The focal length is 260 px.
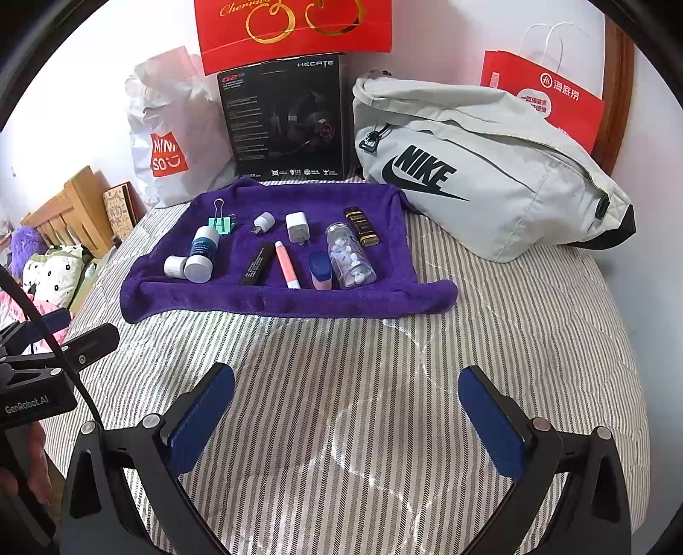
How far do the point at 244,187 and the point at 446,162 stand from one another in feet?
0.998

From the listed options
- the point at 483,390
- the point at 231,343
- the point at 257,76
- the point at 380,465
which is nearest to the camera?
the point at 483,390

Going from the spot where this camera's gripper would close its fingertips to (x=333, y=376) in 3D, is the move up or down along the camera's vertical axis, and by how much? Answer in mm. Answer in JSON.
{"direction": "down", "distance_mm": 41}

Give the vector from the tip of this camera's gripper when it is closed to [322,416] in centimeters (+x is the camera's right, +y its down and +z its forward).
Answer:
(-2.2, 7.0, 7.2)

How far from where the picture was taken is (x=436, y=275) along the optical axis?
11.70 inches

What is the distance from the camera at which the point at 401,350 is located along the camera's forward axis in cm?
23.9

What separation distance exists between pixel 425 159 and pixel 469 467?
346 millimetres

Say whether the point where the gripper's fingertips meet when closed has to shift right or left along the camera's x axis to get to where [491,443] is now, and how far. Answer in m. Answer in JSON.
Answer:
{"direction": "right", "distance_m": 0.050}

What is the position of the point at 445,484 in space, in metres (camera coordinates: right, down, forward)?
(0.079, 0.157, 0.157)

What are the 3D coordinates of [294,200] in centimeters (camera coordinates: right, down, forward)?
(-8.1, -13.7, 38.0)

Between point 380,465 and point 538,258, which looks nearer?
point 380,465

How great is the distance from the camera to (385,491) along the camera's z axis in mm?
159

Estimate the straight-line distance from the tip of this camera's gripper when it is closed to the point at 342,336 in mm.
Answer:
122

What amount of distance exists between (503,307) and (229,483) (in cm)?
32.9

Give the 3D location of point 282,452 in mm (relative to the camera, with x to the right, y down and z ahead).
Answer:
(-53, 133, 180)

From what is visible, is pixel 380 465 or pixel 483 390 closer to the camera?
pixel 483 390

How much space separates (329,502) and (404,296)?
18.8 cm

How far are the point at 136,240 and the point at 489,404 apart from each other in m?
0.567

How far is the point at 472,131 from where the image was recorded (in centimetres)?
25.7

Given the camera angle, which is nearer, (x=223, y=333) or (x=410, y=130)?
(x=223, y=333)

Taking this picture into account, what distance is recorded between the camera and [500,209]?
0.818 ft

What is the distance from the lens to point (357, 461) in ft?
0.575

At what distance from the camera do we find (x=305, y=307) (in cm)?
24.8

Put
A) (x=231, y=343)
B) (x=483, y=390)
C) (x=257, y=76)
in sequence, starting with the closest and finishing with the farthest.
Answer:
(x=483, y=390), (x=231, y=343), (x=257, y=76)

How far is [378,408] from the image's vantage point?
8.06 inches

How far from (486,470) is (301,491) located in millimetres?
154

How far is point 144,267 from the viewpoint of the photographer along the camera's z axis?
27.0cm
